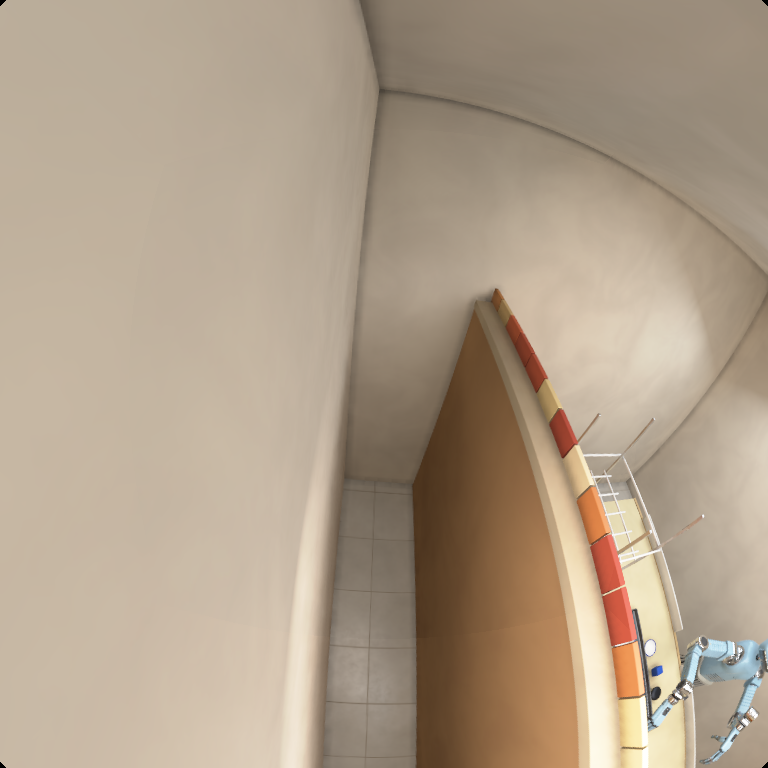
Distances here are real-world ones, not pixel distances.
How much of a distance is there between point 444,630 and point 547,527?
3.192 feet

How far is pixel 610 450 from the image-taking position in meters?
2.293

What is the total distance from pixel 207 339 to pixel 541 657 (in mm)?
915

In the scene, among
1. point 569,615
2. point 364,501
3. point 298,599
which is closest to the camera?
point 298,599

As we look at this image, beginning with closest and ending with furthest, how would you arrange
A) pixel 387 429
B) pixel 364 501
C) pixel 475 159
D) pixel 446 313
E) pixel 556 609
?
pixel 556 609 < pixel 475 159 < pixel 446 313 < pixel 387 429 < pixel 364 501

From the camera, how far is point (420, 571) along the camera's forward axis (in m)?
1.850

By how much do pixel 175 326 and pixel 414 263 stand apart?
1352 millimetres

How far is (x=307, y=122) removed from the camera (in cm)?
19.2

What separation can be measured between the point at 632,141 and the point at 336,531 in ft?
7.038

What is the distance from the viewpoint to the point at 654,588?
3.628 feet

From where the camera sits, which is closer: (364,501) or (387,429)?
(387,429)

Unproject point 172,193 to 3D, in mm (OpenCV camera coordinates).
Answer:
(-67, -60, 75)

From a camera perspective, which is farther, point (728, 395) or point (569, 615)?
point (728, 395)

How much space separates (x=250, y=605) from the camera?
182 mm

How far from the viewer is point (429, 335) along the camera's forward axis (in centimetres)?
158.9

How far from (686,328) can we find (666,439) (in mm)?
1394

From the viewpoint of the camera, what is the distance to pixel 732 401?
150.9 centimetres

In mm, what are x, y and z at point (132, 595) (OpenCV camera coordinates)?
(-79, 66, 64)

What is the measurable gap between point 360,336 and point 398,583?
5.401 feet

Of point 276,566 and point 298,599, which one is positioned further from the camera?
point 298,599

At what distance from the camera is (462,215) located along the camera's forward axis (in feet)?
3.863

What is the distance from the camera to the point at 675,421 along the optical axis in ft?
6.754

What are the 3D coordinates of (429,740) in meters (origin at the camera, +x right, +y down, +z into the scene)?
(0.235, 1.845, 0.930)
